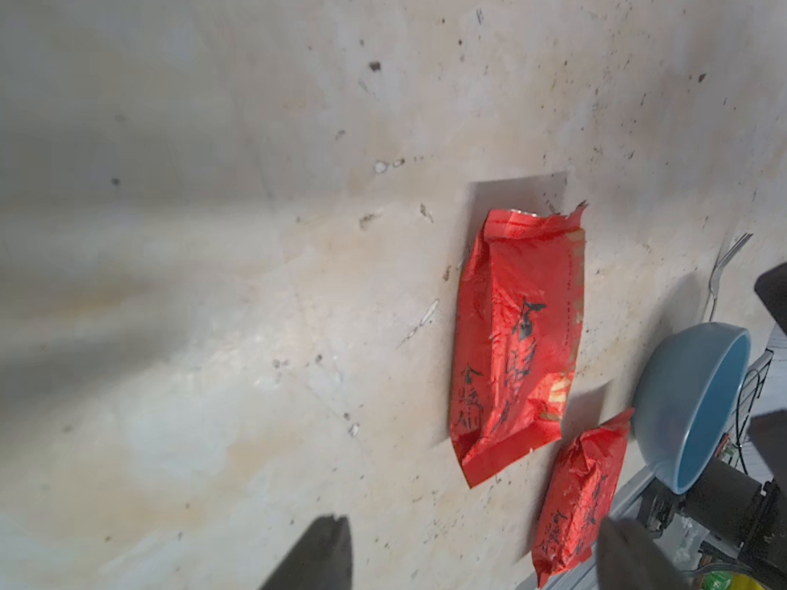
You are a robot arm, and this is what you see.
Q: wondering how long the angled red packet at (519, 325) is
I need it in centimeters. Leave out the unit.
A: 9.8
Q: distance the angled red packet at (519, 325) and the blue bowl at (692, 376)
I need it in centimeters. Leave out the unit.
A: 19.6
